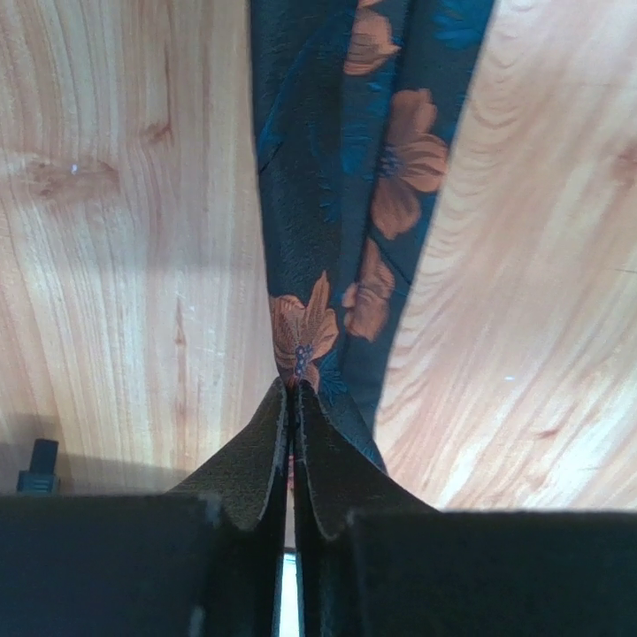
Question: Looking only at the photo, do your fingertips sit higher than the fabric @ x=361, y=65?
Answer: no

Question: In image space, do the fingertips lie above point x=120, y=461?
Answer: yes

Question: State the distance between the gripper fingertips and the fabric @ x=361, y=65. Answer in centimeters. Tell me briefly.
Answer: approx 8.9 cm

